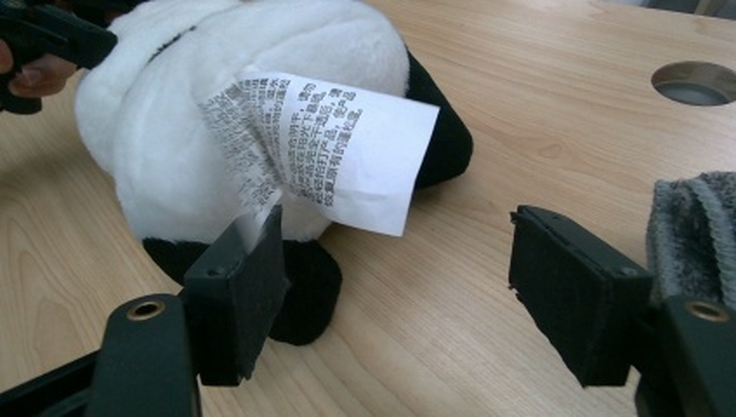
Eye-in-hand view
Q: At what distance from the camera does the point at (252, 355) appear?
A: approx. 0.075 m
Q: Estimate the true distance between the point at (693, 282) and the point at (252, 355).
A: approx. 0.157 m
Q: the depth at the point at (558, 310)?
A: approx. 0.078 m
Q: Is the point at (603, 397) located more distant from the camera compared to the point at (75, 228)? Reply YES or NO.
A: NO
